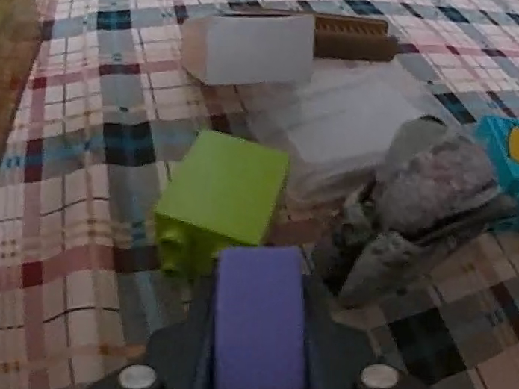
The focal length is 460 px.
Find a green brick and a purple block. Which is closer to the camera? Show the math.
Green brick: pixel (222, 195), depth ≈ 13.0 cm
Purple block: pixel (260, 283), depth ≈ 10.4 cm
Compare the depths: 10.4 < 13.0
Closer to the camera: purple block
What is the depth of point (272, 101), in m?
0.183
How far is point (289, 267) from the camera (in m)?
0.107
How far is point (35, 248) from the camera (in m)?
0.144
